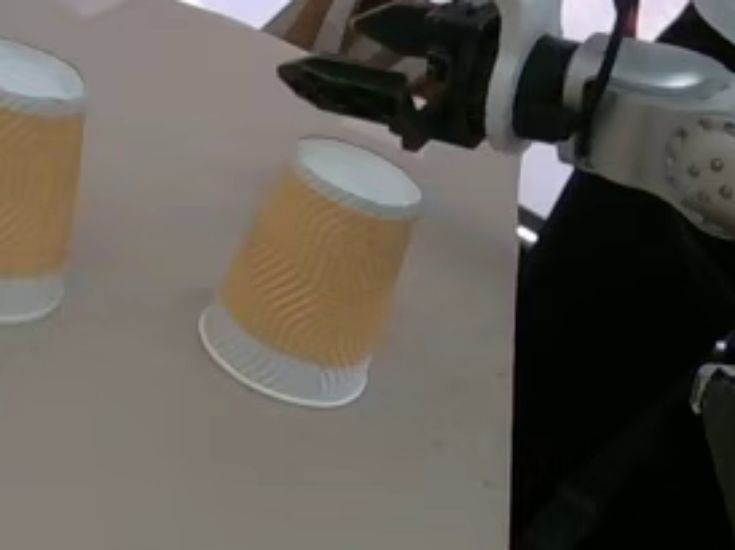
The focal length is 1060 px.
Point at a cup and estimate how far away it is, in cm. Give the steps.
Location: (296, 317)
Opposite edges: (269, 395), (352, 146)
Apparent size = √((352 - 269)² + (395 - 146)²) = 262 px
Physical size ≈ 10.1 cm
Depth = focal length · physical size / apparent size = 1060 · 10.1 / 262 = 40.9 cm
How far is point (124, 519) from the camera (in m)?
0.322
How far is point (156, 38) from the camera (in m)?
0.713
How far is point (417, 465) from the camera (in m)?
0.398
